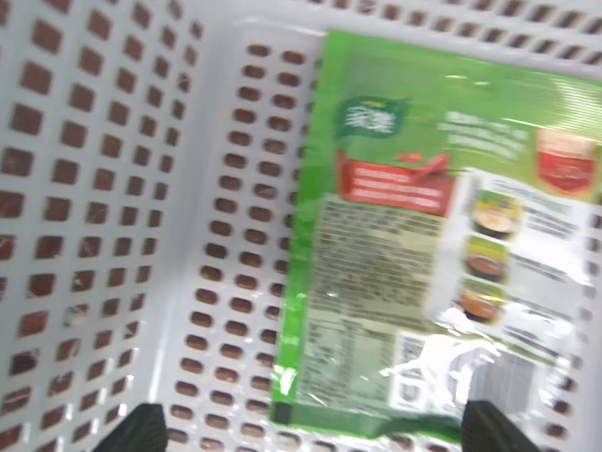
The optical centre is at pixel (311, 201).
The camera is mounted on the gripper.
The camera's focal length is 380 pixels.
- Where is the green packet located with respect to the camera? Answer as x, y, z in centimetres, with axes x right, y forward, z up.
= (6.0, 15.2, 1.8)
